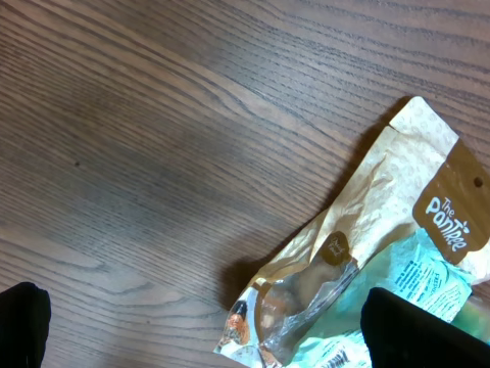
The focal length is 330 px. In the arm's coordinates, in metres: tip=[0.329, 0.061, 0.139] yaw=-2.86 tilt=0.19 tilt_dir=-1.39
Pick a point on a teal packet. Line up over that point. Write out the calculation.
Teal packet: at (408, 270)
Spot straight below the gripper: (196, 178)
Offset right in the image ≈ 0.128 m
Offset up in the image ≈ -0.042 m
Image right, in the arm's axes = (cos(yaw), sin(yaw)) = (cos(-2.86), sin(-2.86)) = (-0.961, -0.278)
Image up, in the arm's axes = (-sin(yaw), cos(yaw)) = (0.278, -0.961)
Move = offset right × image right + offset up × image up = 0.128 × (-0.961, -0.278) + (-0.042) × (0.278, -0.961) = (-0.135, 0.005) m
Target = tip + move = (0.329, 0.061) + (-0.135, 0.005) = (0.194, 0.066) m
Distance to move = √((-0.135)² + 0.005²) = 0.135 m
Lined up before moving (within 0.02 m)? 0.135 ≥ 0.02, so no
